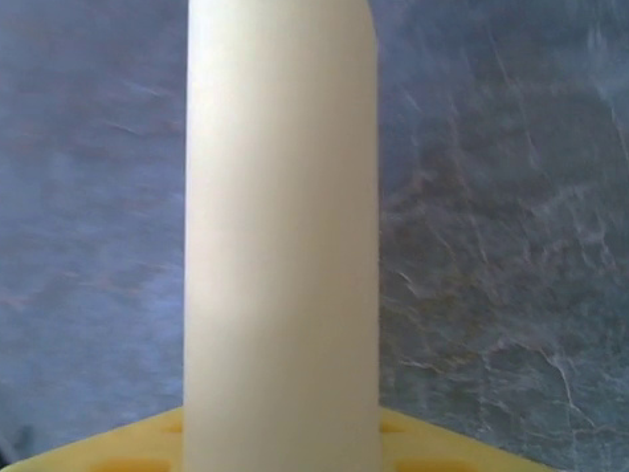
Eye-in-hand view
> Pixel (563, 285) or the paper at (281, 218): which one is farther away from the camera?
Pixel (563, 285).
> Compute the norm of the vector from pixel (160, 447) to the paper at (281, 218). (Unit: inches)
1.6 inches.
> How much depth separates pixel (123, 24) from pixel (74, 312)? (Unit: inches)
1.9 inches.
